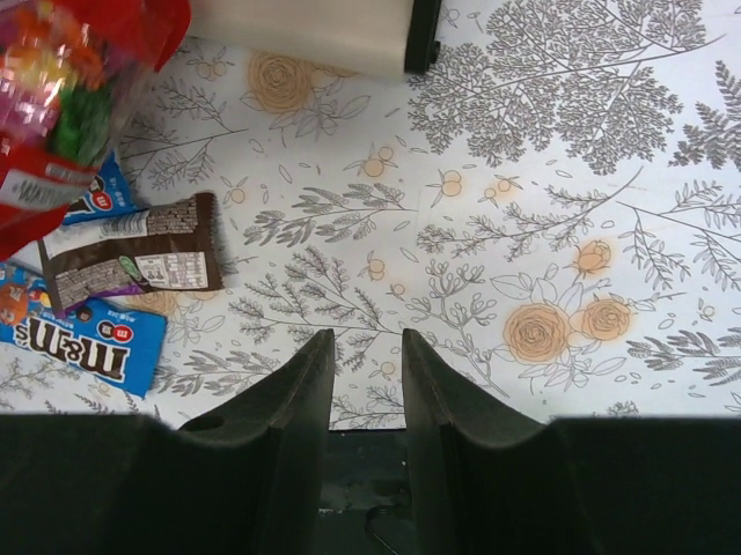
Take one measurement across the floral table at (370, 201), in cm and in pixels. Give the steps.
Real span ≈ 22.4 cm
Edge pixels: (370, 79), (370, 427)
Apparent span = 427 − 79 = 348 px
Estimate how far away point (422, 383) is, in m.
0.098
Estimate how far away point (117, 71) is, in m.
0.178
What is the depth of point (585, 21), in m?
0.237
